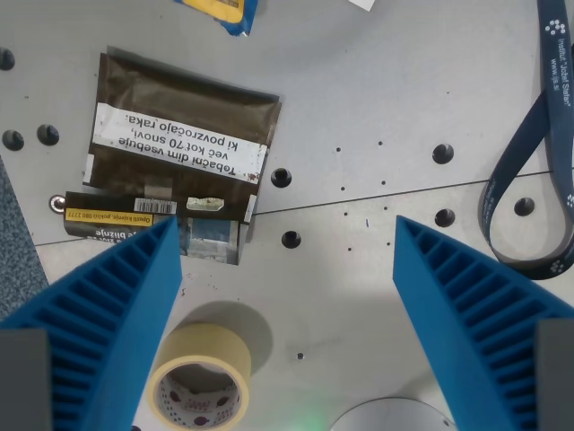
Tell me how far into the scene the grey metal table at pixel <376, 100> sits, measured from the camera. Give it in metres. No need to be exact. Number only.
0.45
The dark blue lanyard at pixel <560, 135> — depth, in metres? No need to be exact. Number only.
0.45
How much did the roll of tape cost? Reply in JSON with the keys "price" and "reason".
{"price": null, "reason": "The photo does not show what the roll of tape cost."}
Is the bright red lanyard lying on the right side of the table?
There is a lanyard on the right, but it is dark blue rather than red.
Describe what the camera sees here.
A pale grey work surface with round holes in it is seen from above, with two blue ridged gripper fingers reaching in from the lower corners. A brown tobacco pouch lies at the upper left, a roll of cream tape stands at the lower left, and a strap with white print curls along the right edge. Parts of a yellow and blue item and a pale round object are cut off by the top and bottom of the picture.
